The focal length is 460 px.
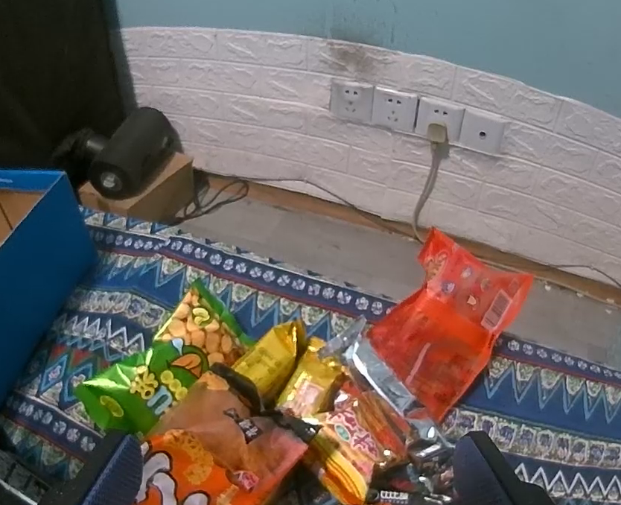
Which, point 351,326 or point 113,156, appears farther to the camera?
point 113,156

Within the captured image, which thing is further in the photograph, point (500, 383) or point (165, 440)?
point (500, 383)

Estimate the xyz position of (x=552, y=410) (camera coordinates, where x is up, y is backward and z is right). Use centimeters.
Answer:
(-12.3, -32.4, 20.0)

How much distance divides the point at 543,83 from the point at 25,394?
83.3 cm

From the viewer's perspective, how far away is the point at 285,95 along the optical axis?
885 mm

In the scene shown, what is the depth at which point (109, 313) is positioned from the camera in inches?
14.89

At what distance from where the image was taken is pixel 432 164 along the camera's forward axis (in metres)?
0.87

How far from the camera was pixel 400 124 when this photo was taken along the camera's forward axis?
2.756 feet

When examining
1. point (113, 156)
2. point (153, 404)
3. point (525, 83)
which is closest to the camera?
point (153, 404)

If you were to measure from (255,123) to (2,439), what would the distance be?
2.615 ft

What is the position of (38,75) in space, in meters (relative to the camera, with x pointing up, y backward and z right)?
(0.360, -0.728, -0.513)

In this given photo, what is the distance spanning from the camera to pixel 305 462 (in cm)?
27.6

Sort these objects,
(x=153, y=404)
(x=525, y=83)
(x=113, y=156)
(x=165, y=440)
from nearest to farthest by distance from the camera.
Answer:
(x=165, y=440)
(x=153, y=404)
(x=525, y=83)
(x=113, y=156)

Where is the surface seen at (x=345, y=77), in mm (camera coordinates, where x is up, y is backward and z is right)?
(328, -814, 64)

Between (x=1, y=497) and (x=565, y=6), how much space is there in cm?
89.5

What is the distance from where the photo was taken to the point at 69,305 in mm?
407

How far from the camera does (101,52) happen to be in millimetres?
855

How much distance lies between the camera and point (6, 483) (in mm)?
235

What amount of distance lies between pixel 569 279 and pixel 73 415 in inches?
37.68

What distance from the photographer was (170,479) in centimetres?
21.6

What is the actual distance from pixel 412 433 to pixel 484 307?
0.362 feet

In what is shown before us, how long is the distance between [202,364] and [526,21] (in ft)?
2.27

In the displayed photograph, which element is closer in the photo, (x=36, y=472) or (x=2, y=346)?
(x=36, y=472)
